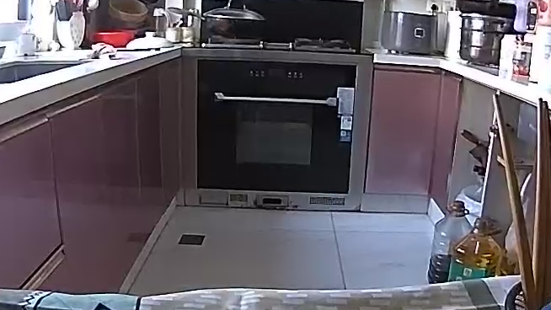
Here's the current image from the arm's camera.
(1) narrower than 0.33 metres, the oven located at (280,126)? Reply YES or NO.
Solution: NO.
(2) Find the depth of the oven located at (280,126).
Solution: 2.47 metres.
